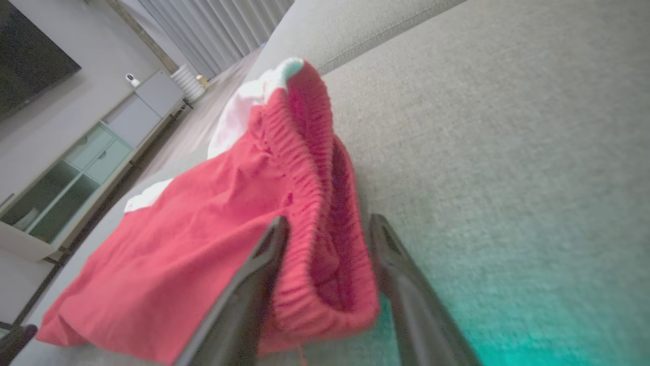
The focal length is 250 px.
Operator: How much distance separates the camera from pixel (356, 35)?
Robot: 42.2 cm
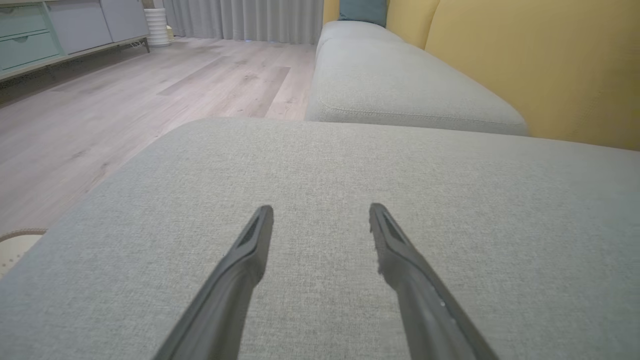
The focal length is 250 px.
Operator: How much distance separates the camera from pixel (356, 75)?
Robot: 68.6 cm
